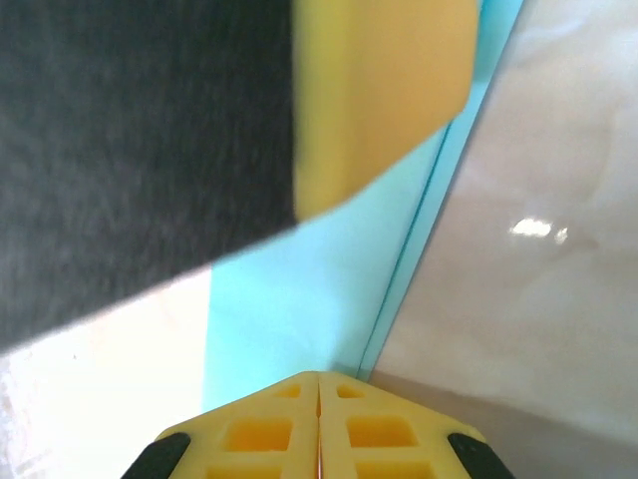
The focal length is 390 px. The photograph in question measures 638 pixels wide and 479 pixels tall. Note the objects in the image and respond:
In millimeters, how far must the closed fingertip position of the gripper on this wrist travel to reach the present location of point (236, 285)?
39

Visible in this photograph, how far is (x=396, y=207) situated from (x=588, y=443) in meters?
0.053

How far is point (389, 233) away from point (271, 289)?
0.126 feet

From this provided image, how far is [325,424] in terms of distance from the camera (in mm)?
67

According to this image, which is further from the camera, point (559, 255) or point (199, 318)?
point (199, 318)

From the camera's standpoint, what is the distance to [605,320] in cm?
6.1

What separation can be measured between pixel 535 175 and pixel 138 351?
14.7cm

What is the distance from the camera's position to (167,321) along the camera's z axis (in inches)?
5.41

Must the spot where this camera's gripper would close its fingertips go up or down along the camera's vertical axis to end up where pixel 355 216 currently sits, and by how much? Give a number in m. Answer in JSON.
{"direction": "up", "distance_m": 0.042}

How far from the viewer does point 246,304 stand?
0.368 ft

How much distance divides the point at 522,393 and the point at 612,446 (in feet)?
0.045

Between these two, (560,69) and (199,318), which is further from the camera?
(199,318)

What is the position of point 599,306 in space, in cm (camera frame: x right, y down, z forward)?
(4.5, 1.0, 6.2)

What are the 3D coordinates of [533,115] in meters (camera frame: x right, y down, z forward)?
(0.036, -0.022, 0.066)

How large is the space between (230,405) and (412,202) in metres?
0.053

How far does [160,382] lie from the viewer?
0.466 ft

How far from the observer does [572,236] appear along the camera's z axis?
0.063 meters

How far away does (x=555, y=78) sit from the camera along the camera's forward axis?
64 millimetres

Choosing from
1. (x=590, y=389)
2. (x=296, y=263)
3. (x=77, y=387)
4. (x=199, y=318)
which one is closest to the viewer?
(x=590, y=389)

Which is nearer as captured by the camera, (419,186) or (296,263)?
(419,186)

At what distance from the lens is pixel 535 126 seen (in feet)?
0.216

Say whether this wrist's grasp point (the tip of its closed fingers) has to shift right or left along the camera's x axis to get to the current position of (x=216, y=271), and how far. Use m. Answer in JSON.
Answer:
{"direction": "left", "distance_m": 0.032}

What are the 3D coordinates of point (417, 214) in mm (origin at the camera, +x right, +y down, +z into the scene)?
(20, -6, 80)

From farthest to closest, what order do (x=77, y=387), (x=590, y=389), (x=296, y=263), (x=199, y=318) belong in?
(x=77, y=387) → (x=199, y=318) → (x=296, y=263) → (x=590, y=389)

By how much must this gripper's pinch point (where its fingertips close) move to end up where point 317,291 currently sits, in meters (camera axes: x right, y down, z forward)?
(-0.001, -0.024, 0.003)

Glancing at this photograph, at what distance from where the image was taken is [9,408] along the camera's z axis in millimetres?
262

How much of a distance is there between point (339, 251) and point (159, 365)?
9.1 cm
